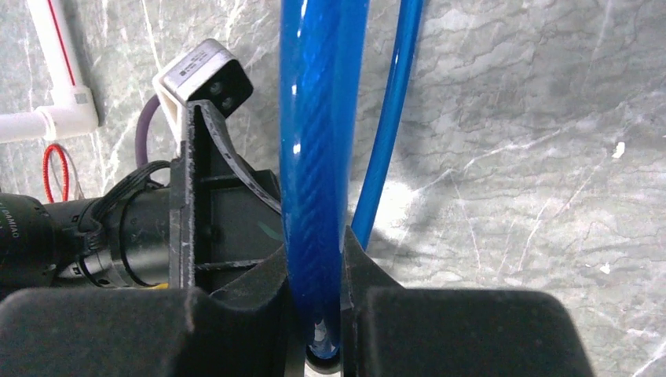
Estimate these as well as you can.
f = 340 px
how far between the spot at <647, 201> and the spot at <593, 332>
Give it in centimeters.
Around 8.6 centimeters.
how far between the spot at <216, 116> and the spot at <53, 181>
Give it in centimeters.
Around 46.4 centimeters.
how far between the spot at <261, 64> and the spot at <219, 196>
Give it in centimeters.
Around 13.3 centimeters.
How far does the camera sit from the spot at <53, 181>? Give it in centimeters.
It's about 47.6 centimeters away.
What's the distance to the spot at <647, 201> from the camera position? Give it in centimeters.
Its depth is about 17.1 centimeters.
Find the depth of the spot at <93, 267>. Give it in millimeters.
The camera is 179 millimeters from the spot at <93, 267>.
